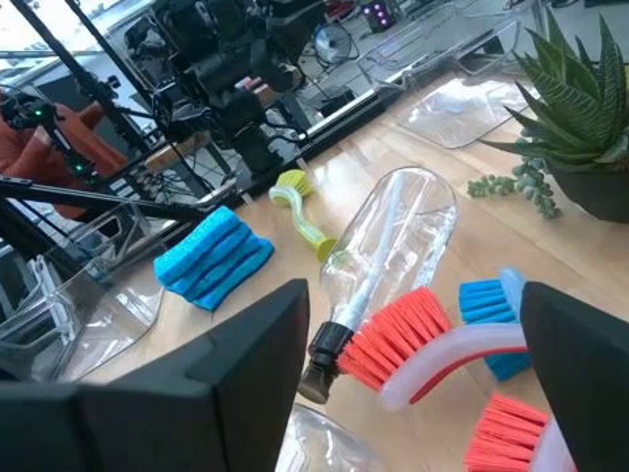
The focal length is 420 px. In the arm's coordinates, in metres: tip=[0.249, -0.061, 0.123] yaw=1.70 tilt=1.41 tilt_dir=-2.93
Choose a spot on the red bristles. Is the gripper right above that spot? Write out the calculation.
Red bristles: pixel (392, 344)
Where the gripper would land: below the image
Error right in the image ≈ -0.048 m
Error up in the image ≈ 0.088 m
Image right, in the arm's axes = (cos(yaw), sin(yaw)) = (cos(1.70), sin(1.70)) = (-0.129, 0.992)
Image up, in the arm's axes = (-sin(yaw), cos(yaw)) = (-0.992, -0.129)
Move = error right × image right + error up × image up = -0.048 × (-0.129, 0.992) + 0.088 × (-0.992, -0.129) = (-0.081, -0.059) m
Target = tip + move = (0.249, -0.061) + (-0.081, -0.059) = (0.168, -0.120) m
Length of the move = √((-0.081)² + (-0.059)²) = 0.100 m
Lined up (within 0.02 m)? 0.100 ≥ 0.02, so no
